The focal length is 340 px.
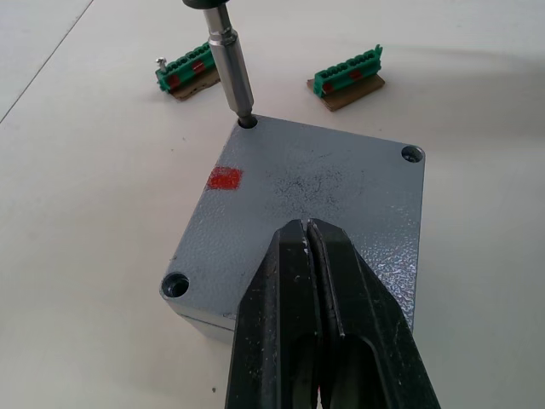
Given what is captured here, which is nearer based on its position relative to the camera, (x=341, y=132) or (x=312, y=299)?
(x=312, y=299)

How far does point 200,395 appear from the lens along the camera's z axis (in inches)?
4.77

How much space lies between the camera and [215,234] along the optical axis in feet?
0.336

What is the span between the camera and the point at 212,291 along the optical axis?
92 mm

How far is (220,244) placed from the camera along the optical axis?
101mm

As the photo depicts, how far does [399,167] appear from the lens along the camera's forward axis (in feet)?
0.380

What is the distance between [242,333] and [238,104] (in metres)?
0.096

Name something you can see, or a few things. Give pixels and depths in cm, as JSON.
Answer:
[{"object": "lid", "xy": [315, 205], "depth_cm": 10.8}]

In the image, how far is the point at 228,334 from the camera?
11.2cm

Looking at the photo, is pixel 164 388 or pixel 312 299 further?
pixel 164 388

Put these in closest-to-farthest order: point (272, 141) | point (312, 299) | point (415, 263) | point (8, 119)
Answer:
point (312, 299) → point (415, 263) → point (272, 141) → point (8, 119)

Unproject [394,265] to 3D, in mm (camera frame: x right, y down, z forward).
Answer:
(35, 18, 96)

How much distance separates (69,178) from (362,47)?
0.647 feet

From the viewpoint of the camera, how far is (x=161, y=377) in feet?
0.407

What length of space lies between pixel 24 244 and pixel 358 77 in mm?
197

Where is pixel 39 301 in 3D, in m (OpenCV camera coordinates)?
(-0.099, 0.041, 0.140)

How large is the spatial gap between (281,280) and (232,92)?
0.087 metres

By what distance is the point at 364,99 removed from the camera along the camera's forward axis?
0.662 feet
